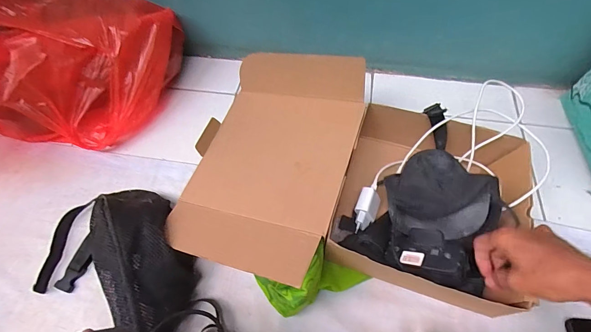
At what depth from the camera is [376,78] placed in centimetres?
75.3

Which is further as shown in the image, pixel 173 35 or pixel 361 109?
pixel 173 35

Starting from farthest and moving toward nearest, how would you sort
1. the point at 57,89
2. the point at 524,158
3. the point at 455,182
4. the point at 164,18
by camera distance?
the point at 164,18 > the point at 57,89 > the point at 524,158 > the point at 455,182

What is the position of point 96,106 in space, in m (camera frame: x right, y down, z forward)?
(-0.392, -0.117, 0.641)

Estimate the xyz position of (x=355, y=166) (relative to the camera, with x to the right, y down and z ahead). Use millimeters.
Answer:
(117, 0, 635)

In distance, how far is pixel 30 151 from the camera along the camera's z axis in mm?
688

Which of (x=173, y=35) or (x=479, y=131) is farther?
(x=173, y=35)

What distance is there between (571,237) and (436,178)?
27.5 cm

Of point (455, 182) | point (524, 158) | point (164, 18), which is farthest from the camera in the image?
point (164, 18)

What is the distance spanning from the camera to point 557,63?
25.43 inches

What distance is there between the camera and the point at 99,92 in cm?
63.9

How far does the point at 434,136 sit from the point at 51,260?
671 mm

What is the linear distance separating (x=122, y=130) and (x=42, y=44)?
0.190m

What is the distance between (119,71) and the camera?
0.632 meters

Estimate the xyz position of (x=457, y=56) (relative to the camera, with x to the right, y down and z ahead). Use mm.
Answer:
(347, -233, 698)

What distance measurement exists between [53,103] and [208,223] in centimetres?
38.1

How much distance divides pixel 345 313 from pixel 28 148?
0.719 meters

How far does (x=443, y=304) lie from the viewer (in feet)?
1.598

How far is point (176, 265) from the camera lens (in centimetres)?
48.4

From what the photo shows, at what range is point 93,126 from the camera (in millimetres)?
652

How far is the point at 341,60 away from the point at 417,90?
257 mm

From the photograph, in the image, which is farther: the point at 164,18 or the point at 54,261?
the point at 164,18

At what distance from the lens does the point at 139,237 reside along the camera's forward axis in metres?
0.447
